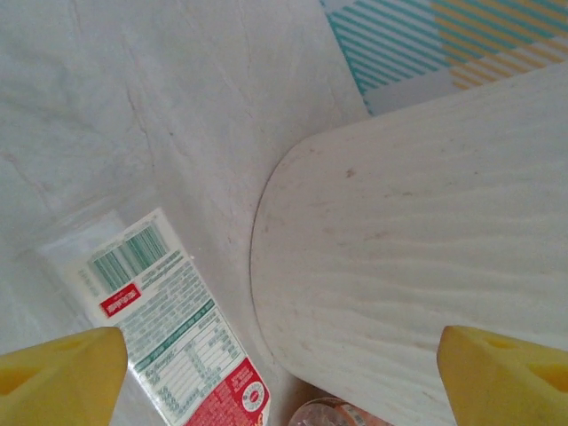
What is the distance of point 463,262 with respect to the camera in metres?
0.145

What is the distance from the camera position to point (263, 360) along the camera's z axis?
248mm

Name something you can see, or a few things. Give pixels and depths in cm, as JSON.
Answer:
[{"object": "bin", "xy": [417, 266], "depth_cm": 15.4}]

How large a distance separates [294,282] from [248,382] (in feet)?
0.215

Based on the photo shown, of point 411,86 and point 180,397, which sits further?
point 411,86

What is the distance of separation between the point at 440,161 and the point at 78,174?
0.570 ft

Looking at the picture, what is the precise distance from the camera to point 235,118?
233 mm

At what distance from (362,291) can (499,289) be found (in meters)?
0.059

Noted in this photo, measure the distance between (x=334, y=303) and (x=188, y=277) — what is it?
0.281ft

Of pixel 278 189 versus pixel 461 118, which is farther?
pixel 278 189

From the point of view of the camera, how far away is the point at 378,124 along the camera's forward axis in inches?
8.74

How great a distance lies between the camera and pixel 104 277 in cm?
11.2

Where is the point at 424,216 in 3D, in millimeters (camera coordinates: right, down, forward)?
(69, 1, 165)

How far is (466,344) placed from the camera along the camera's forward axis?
0.263 feet

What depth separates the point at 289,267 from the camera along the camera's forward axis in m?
0.210

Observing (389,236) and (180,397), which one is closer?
(180,397)

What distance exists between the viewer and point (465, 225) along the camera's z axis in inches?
5.93

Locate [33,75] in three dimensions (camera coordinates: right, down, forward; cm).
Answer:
(-10.6, -6.0, 14.9)
